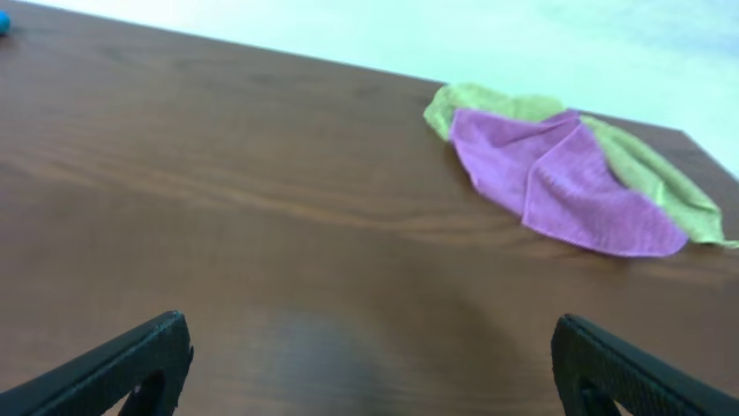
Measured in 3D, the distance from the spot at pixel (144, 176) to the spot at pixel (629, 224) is 44.7 centimetres.
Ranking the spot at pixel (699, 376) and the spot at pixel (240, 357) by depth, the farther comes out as the spot at pixel (699, 376).
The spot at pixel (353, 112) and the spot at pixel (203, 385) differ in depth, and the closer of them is the spot at pixel (203, 385).
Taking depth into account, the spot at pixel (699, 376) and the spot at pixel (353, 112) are 41.0 centimetres apart.
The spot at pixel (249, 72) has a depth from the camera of 50.9 centimetres.
